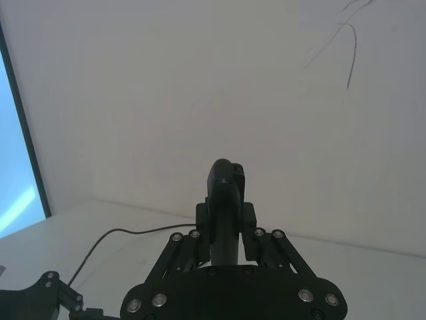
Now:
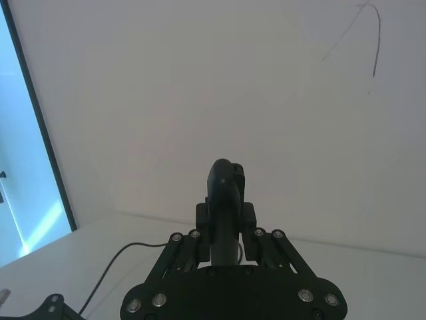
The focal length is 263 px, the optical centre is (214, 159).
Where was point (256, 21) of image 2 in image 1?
[247, 25]
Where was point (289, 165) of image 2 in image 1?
[268, 161]
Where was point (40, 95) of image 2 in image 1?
[18, 76]
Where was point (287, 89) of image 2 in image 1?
[271, 91]
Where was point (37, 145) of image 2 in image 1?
[12, 126]
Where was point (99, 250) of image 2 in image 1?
[80, 235]
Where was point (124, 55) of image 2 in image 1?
[114, 43]
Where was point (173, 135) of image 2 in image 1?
[159, 127]
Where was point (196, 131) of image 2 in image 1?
[183, 124]
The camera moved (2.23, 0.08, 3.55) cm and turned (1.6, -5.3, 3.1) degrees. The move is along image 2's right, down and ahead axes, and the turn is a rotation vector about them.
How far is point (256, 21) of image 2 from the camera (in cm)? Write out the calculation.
In image 1: (247, 25)
Lens distortion: small
With the camera's turn undone = (247, 25) rotated by (-1.6, 5.3, -3.1) degrees = (264, 30)
Parallax in y = 30 - 21 = 9 px, too small to triangulate
Depth by eye ≈ 51.0 cm
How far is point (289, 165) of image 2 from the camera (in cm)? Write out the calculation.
In image 1: (268, 161)
Lens distortion: small
With the camera's turn undone = (268, 161) rotated by (-1.6, 5.3, -3.1) degrees = (294, 165)
Parallax in x = 294 - 289 = 5 px, too small to triangulate
Depth by eye ≈ 55.7 cm
